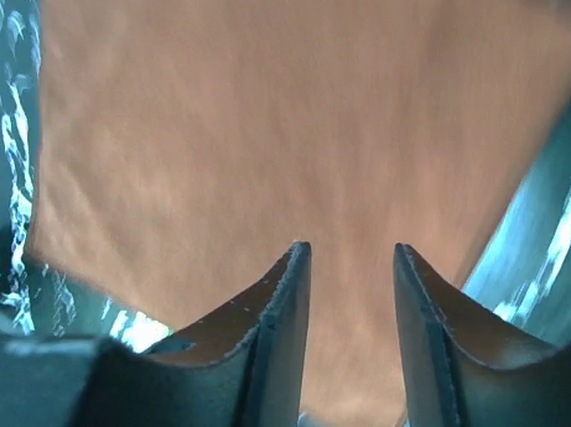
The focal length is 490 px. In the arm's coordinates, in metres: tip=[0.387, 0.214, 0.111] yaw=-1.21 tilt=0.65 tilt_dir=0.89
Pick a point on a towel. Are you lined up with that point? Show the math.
Towel: pixel (291, 98)
Where the gripper would land if lowered straight down: (427, 168)
Error right in the image ~ -0.073 m
Error up in the image ~ 0.031 m
Image right, in the arm's axes = (cos(yaw), sin(yaw)) = (cos(-1.21), sin(-1.21)) = (0.353, -0.936)
Image up, in the arm's axes = (-sin(yaw), cos(yaw)) = (0.936, 0.353)
Move = error right * image right + error up * image up = -0.073 * (0.353, -0.936) + 0.031 * (0.936, 0.353) = (0.003, 0.079) m
Goal = tip + move = (0.387, 0.214) + (0.003, 0.079) = (0.390, 0.293) m
Distance to move = sqrt(0.003**2 + 0.079**2) = 0.079 m
Lined up (within 0.02 m)? 0.079 >= 0.02, so no
